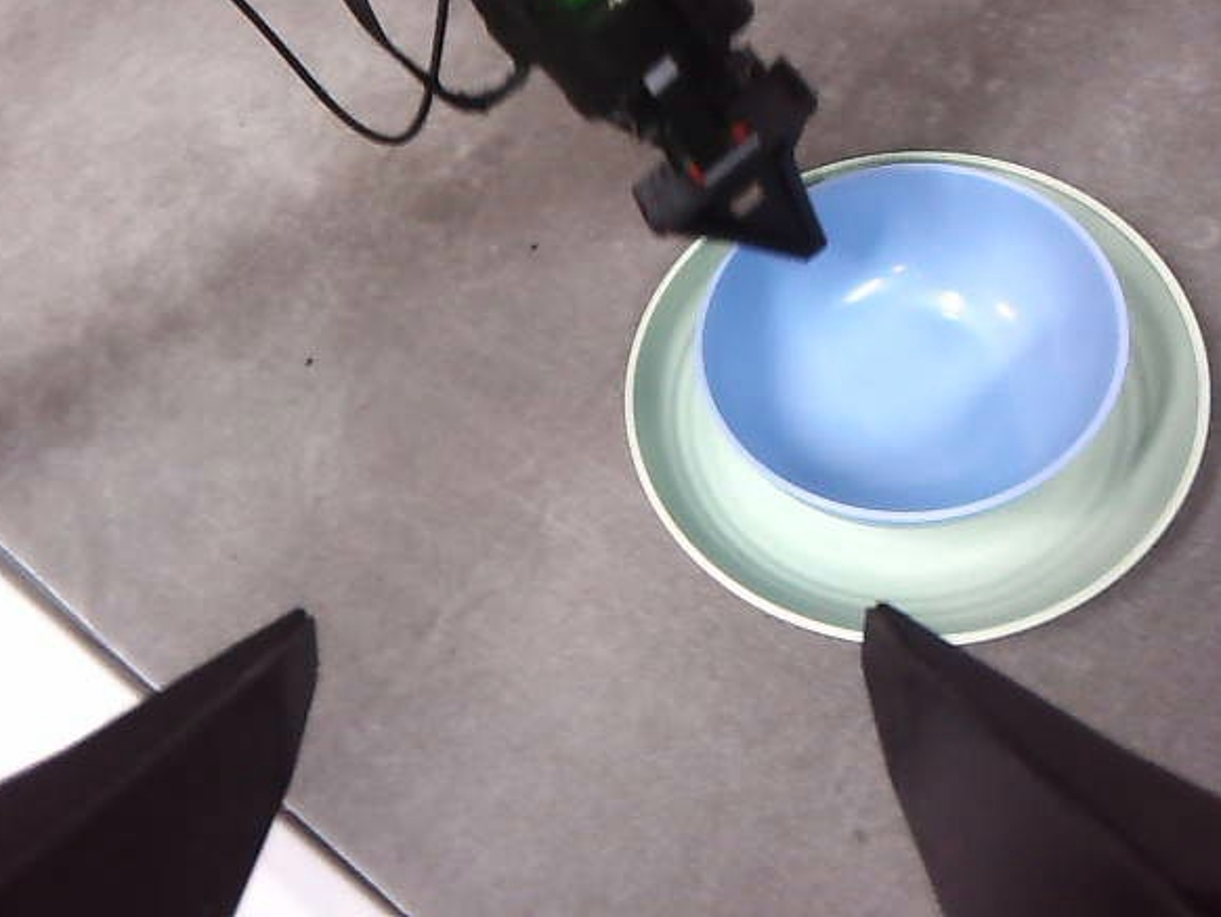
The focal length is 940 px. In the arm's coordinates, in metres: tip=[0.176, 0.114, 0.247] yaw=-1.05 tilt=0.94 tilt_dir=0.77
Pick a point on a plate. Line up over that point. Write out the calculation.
Plate: at (951, 571)
Going straight down, the gripper lands at: (806, 841)
Error right in the image ~ 0.060 m
Error up in the image ~ 0.083 m
Image right, in the arm's axes = (cos(yaw), sin(yaw)) = (cos(-1.05), sin(-1.05)) = (0.498, -0.867)
Image up, in the arm's axes = (-sin(yaw), cos(yaw)) = (0.867, 0.498)
Move = error right * image right + error up * image up = 0.060 * (0.498, -0.867) + 0.083 * (0.867, 0.498) = (0.102, -0.011) m
New position = tip + move = (0.176, 0.114) + (0.102, -0.011) = (0.278, 0.103) m
Length of the move = sqrt(0.102**2 + (-0.011)**2) = 0.103 m
Already lined up (within 0.02 m)? 0.103 >= 0.02, so no
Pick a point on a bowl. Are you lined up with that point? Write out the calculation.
Bowl: at (919, 340)
Going straight down, the gripper lands at: (806, 841)
Error right in the image ~ 0.065 m
Error up in the image ~ 0.178 m
Image right, in the arm's axes = (cos(yaw), sin(yaw)) = (cos(-1.05), sin(-1.05)) = (0.498, -0.867)
Image up, in the arm's axes = (-sin(yaw), cos(yaw)) = (0.867, 0.498)
Move = error right * image right + error up * image up = 0.065 * (0.498, -0.867) + 0.178 * (0.867, 0.498) = (0.187, 0.032) m
New position = tip + move = (0.176, 0.114) + (0.187, 0.032) = (0.363, 0.146) m
Length of the move = sqrt(0.187**2 + 0.032**2) = 0.190 m
Lined up (within 0.02 m)? 0.190 >= 0.02, so no
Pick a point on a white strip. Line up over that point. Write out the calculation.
White strip: at (28, 731)
Going straight down, the gripper lands at: (806, 841)
Error right in the image ~ -0.323 m
Error up in the image ~ 0.049 m
Image right, in the arm's axes = (cos(yaw), sin(yaw)) = (cos(-1.05), sin(-1.05)) = (0.498, -0.867)
Image up, in the arm's axes = (-sin(yaw), cos(yaw)) = (0.867, 0.498)
Move = error right * image right + error up * image up = -0.323 * (0.498, -0.867) + 0.049 * (0.867, 0.498) = (-0.118, 0.304) m
New position = tip + move = (0.176, 0.114) + (-0.118, 0.304) = (0.058, 0.418) m
Length of the move = sqrt((-0.118)**2 + 0.304**2) = 0.326 m
Already lined up (within 0.02 m)? 0.326 >= 0.02, so no
